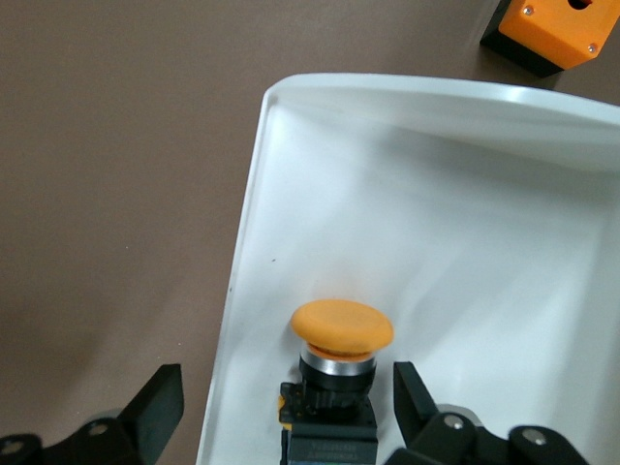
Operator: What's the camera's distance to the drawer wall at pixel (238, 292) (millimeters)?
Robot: Roughly 153 mm.
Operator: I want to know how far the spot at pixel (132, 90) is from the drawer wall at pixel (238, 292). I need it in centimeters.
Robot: The distance is about 28.2 cm.
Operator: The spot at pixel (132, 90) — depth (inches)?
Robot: It's roughly 13.6 in from the lens.
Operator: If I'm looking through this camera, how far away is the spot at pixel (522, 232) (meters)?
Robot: About 0.168 m.
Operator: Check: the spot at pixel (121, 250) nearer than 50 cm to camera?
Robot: Yep
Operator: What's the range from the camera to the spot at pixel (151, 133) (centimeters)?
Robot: About 35.1 cm from the camera.
